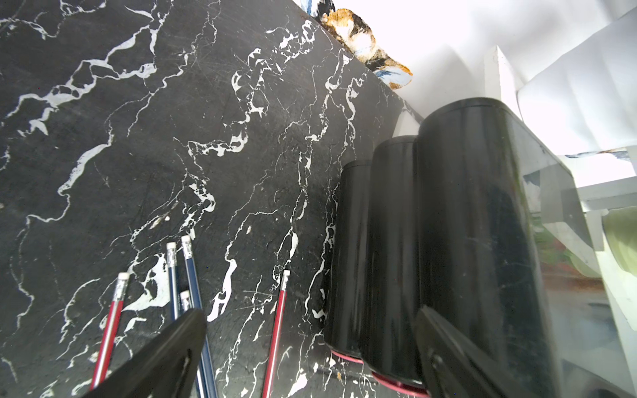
The camera is separated from the blue pencil near (186,245) by 8 inches.
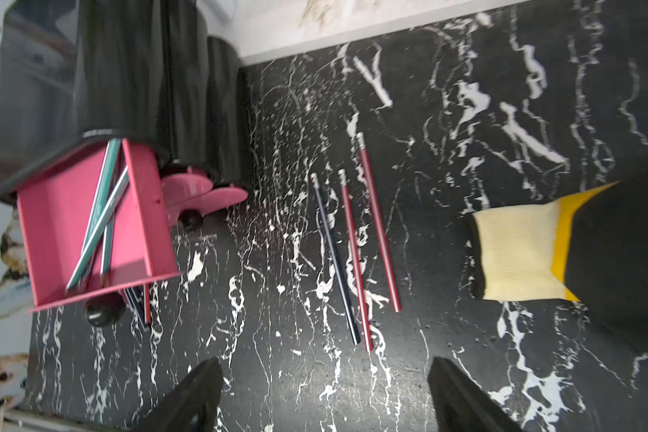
The camera is separated from the red pencil near (343,177) by 12 inches.
